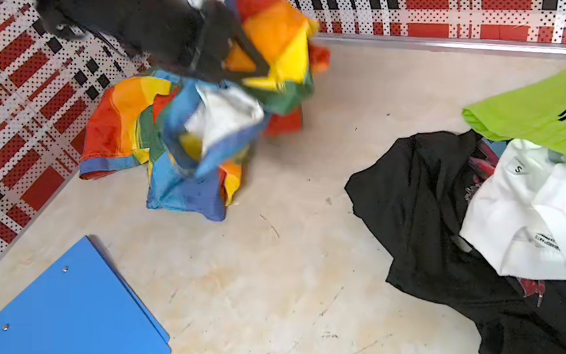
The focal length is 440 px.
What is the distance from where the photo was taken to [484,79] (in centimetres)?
56.2

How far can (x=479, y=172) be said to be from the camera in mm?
459

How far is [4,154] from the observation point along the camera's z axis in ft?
2.371

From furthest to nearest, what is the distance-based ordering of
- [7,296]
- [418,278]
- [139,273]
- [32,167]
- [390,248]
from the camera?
[32,167] → [7,296] → [139,273] → [390,248] → [418,278]

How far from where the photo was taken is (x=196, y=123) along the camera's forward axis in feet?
1.488

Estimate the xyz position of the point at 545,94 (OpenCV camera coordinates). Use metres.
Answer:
(0.284, -0.084, 0.448)

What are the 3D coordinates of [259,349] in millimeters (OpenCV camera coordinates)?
(-22, 162, 452)

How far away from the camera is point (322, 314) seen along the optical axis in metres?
0.451

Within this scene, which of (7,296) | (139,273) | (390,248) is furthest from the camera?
(7,296)

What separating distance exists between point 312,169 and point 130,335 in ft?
0.920

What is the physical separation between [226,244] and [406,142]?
0.807ft

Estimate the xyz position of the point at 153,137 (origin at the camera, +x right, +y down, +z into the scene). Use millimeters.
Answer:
(-191, -57, 668)

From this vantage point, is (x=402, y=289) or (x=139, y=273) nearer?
(x=402, y=289)

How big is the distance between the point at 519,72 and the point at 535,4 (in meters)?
0.103

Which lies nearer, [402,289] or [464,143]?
[402,289]

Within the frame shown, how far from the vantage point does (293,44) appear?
45.7cm

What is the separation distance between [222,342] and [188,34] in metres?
0.294

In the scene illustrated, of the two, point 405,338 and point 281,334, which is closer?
point 405,338

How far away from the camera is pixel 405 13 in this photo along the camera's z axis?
0.683 metres

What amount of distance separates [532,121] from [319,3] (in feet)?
1.469

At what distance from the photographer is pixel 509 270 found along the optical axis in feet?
1.148

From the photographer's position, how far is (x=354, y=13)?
728 millimetres

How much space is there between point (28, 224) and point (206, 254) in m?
0.392
